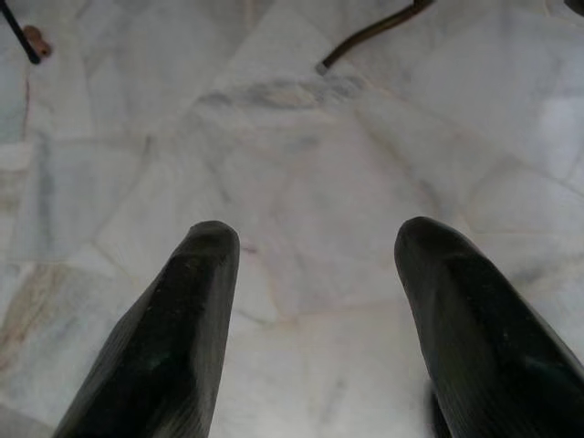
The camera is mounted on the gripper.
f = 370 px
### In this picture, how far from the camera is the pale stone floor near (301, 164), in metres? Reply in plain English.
Measured from the camera, the pale stone floor near (301, 164) is 0.793 m away.

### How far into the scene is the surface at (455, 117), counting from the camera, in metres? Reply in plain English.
The camera sees the surface at (455, 117) at a depth of 0.788 m.

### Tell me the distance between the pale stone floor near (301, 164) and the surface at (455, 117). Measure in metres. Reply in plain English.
The vector from the pale stone floor near (301, 164) to the surface at (455, 117) has a length of 0.344 m.

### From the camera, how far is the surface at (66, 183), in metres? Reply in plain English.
The distance from the camera to the surface at (66, 183) is 0.911 m.

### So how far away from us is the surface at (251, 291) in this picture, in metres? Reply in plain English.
The distance from the camera to the surface at (251, 291) is 0.731 m.

